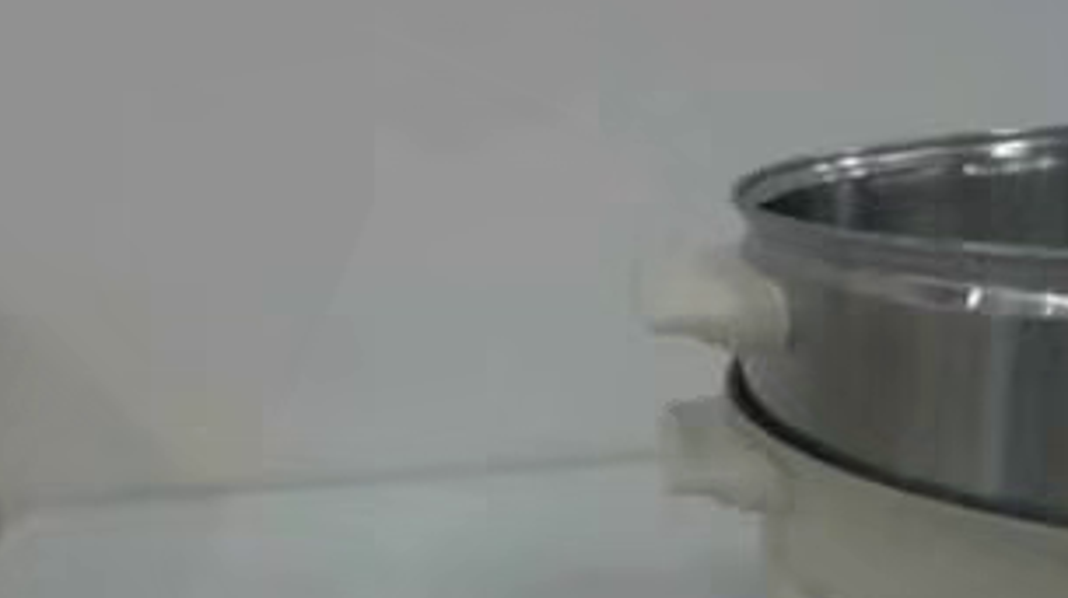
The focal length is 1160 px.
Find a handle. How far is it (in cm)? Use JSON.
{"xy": [705, 299], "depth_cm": 38.5}
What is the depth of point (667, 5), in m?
0.670
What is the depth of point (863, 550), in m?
0.363
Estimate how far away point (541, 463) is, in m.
0.760
